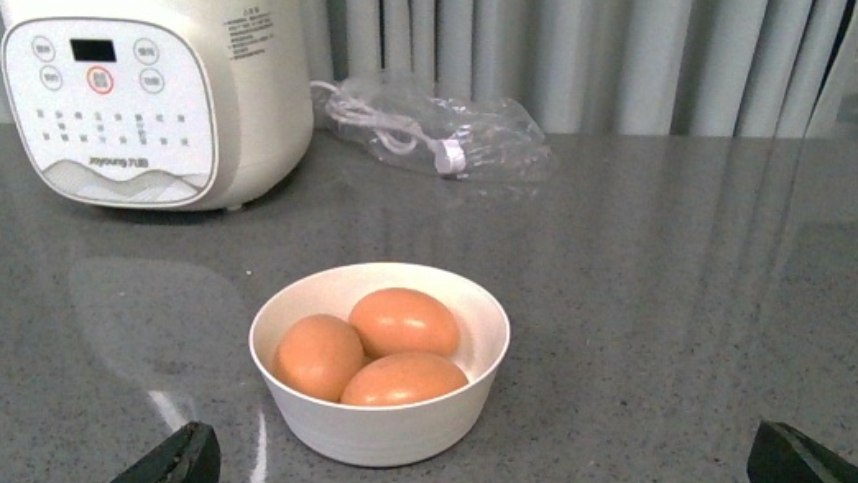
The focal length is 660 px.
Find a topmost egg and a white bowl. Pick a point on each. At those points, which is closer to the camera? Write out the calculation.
Topmost egg: at (396, 319), depth ≈ 32.2 cm
White bowl: at (354, 434), depth ≈ 26.5 cm
Compare the depths: 26.5 < 32.2
Closer to the camera: white bowl
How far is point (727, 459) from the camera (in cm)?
29.3
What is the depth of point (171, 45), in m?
0.424
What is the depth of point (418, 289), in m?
0.345
